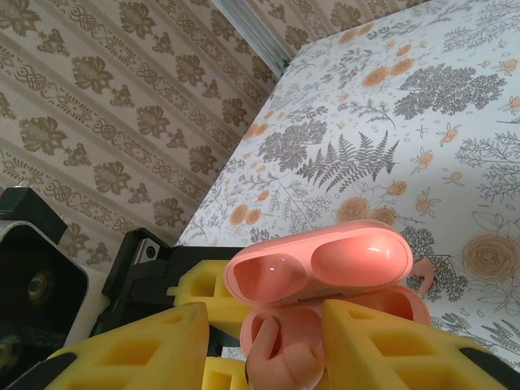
The gripper should point straight at the charging case at (354, 262). How far must it move in each in-plane direction? Right by 27 mm, up by 12 mm.
What distance is the charging case at (354, 262) from the camera at? 98 mm.
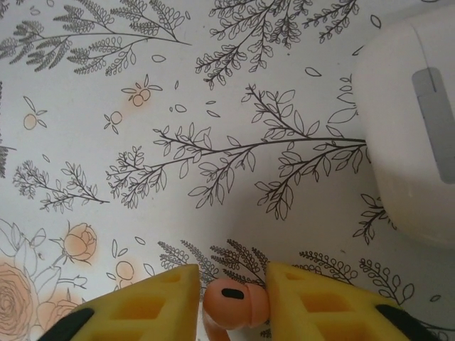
The gripper should point straight at the charging case at (403, 77). How far must it move in each in-plane direction? Right by 40 mm, up by 64 mm.
What distance is the charging case at (403, 77) from the camera at? 66 mm.
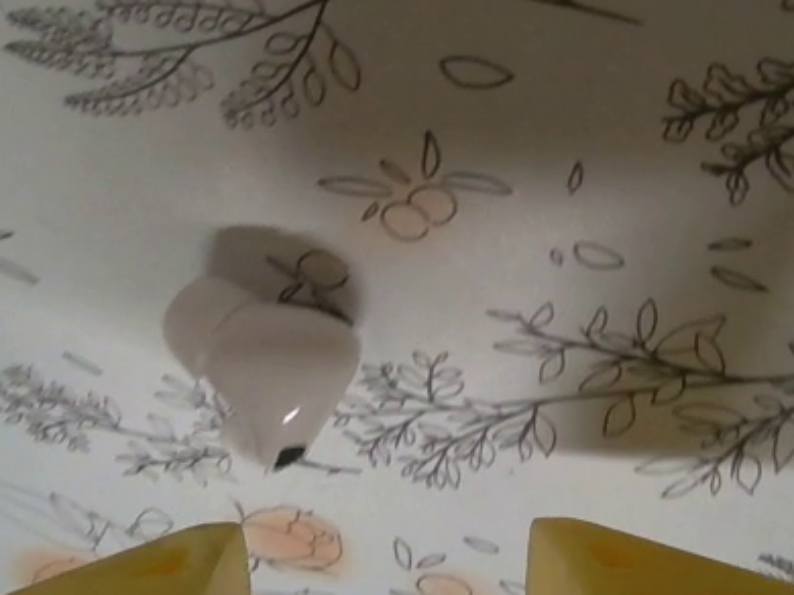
The gripper should point straight at the earbud at (279, 363). How far must it move in each in-plane direction? Left by 13 mm, up by 20 mm.
What distance is the earbud at (279, 363) from the camera at? 93 mm.
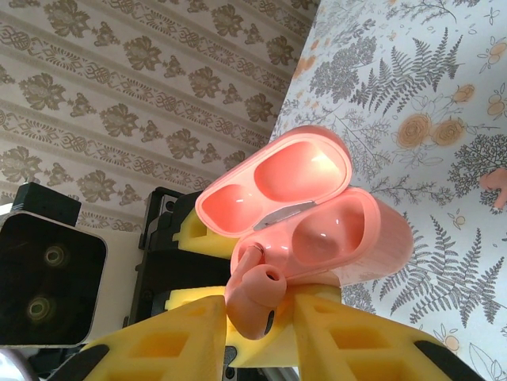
The gripper should point straight at the coral-pink earbud at (256, 287). How far must it move in each in-plane direction? Left by 1 mm, up by 15 mm.
What distance is the coral-pink earbud at (256, 287) from the camera at? 80 mm.
